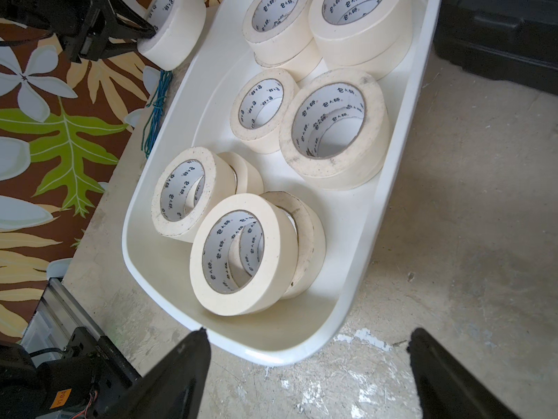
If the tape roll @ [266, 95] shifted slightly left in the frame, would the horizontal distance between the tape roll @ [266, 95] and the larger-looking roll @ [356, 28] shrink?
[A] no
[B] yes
[A]
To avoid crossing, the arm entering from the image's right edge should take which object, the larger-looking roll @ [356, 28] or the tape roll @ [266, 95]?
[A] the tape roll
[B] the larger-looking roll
[B]
